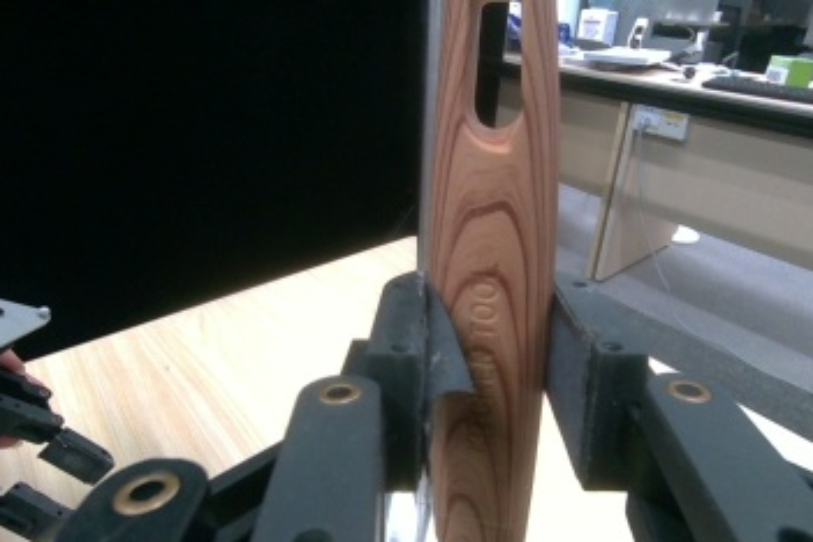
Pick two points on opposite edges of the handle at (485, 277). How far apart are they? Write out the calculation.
Actual size ≈ 2.2 cm
Opposite edges: (432, 276), (553, 279)
Size in the image = sqrt((553 - 432)^2 + (279 - 276)^2) = 121 px
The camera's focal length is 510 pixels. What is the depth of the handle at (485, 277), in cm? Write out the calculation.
Depth = focal length * actual size / size in the image = 510 * 2.2 / 121 = 9.3 cm
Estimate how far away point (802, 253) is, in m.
1.445
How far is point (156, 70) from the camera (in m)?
0.911
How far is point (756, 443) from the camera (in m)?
0.060
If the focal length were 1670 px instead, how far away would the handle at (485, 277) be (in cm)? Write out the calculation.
Depth = focal length * actual size / size in the image = 1670 * 2.2 / 121 = 30.4 cm
